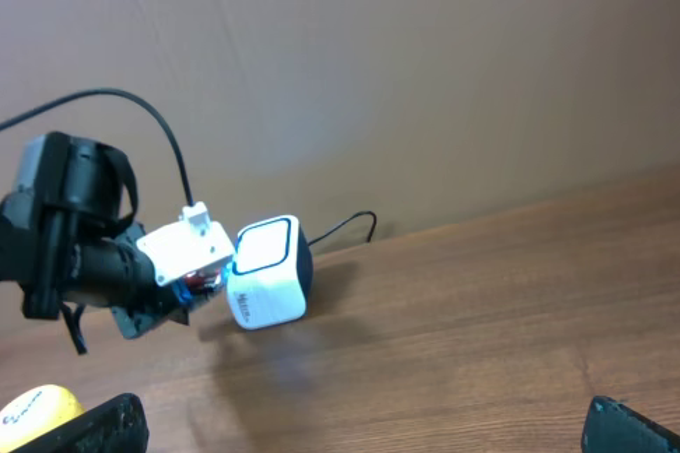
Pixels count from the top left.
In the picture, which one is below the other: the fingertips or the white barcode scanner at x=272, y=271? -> the fingertips
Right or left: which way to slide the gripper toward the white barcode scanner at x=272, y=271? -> left
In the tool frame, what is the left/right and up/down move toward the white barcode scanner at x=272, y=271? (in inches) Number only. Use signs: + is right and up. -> -4.2, -6.3
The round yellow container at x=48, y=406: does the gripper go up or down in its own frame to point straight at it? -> down
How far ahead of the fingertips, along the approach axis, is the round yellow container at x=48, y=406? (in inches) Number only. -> 7.3
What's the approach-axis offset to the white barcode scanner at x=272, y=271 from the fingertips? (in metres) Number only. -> 0.377
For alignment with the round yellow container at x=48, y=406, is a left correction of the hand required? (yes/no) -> yes
